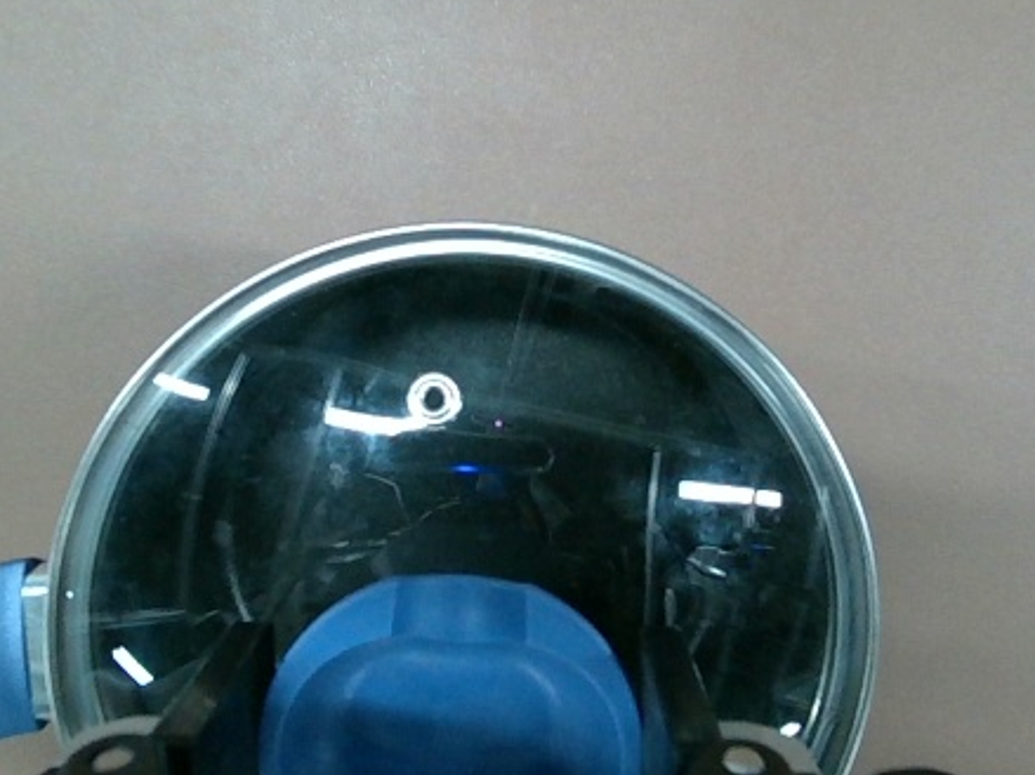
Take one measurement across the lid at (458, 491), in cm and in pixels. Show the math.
Physical span ≈ 15.7 cm
Endpoints: (81, 468), (860, 516)
Apparent span = √((860 - 81)² + (516 - 468)²) = 780 px
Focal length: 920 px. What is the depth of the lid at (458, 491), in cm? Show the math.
Depth = focal length · physical span / apparent span = 920 · 15.7 / 780 = 18.5 cm
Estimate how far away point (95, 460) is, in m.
0.181
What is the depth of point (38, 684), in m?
0.198
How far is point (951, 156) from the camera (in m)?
0.271
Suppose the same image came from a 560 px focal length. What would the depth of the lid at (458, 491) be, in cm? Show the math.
Depth = focal length · physical span / apparent span = 560 · 15.7 / 780 = 11.3 cm
